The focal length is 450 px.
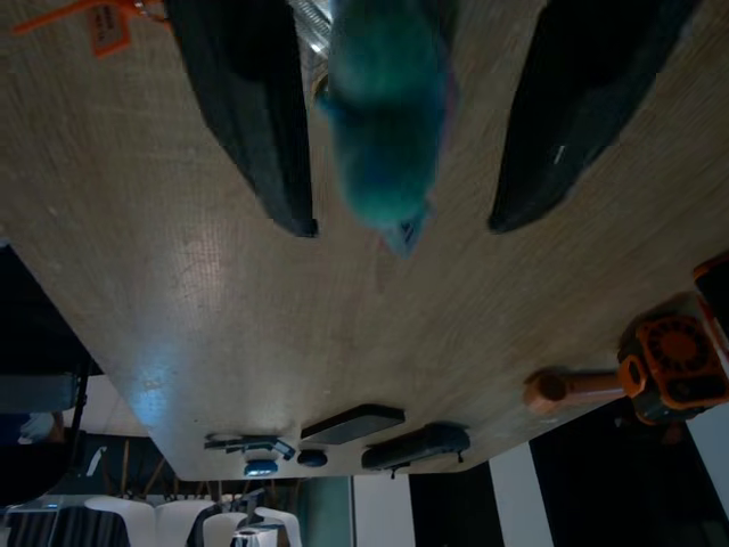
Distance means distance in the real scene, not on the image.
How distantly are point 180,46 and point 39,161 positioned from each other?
0.192m

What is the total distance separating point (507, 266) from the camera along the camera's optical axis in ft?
1.038

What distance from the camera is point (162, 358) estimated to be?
0.404 metres

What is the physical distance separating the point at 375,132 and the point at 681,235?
30.7 centimetres

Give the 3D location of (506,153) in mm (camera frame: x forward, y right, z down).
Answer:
(100, 32, -28)

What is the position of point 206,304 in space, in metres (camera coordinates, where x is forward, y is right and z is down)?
(0.329, -0.114, 0.018)

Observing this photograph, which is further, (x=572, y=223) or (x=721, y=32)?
(x=572, y=223)

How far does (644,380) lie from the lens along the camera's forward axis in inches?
15.57

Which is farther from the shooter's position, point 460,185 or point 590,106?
point 460,185

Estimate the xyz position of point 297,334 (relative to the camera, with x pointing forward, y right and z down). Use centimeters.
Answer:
(38.1, -5.5, 4.6)

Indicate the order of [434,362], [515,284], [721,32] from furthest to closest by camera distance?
[434,362] > [515,284] > [721,32]

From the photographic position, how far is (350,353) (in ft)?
1.390

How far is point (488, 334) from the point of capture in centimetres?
41.1

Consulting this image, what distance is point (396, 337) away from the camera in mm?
401

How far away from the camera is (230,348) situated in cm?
39.6

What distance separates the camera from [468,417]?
658 millimetres

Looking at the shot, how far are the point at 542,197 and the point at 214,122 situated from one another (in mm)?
62

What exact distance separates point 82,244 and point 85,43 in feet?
0.435

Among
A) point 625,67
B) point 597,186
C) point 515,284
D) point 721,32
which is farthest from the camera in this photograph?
point 515,284

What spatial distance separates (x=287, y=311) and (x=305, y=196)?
264mm

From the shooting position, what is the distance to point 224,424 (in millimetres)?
600

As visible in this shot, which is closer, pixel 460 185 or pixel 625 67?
pixel 625 67

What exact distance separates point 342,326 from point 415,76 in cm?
29.4
